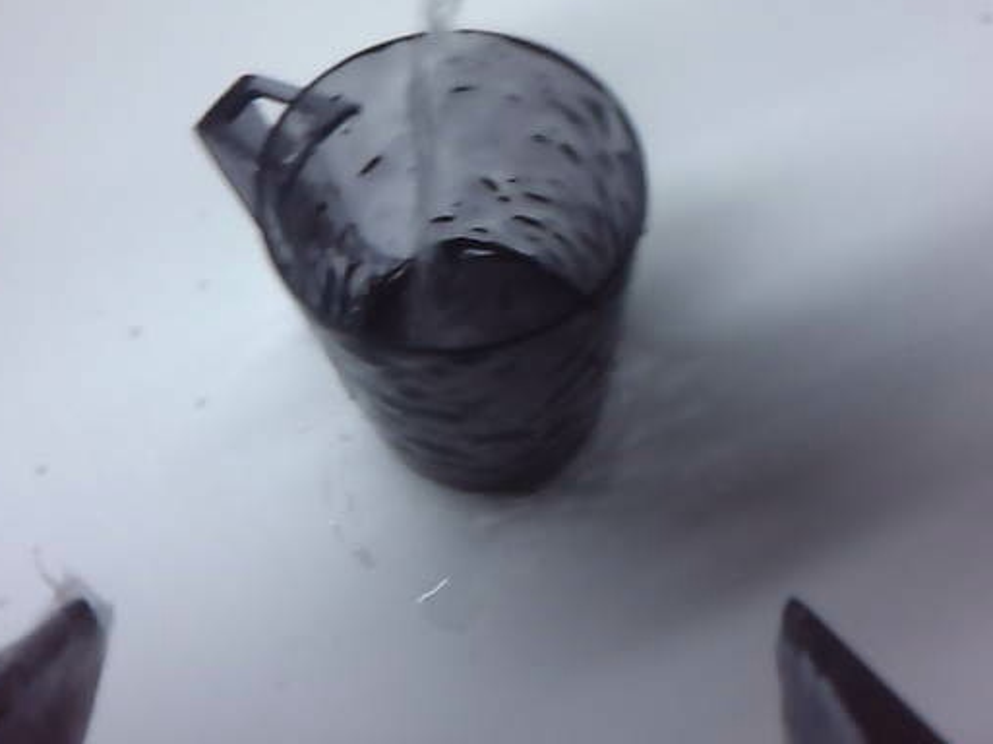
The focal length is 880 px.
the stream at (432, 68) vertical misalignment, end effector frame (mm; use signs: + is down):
-27
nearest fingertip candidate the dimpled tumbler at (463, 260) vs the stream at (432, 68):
stream
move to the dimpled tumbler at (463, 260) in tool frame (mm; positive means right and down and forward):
(-7, 38, 160)
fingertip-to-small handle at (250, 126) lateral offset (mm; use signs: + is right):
-51
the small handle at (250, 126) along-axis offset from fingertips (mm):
123
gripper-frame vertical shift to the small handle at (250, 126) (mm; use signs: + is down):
-14
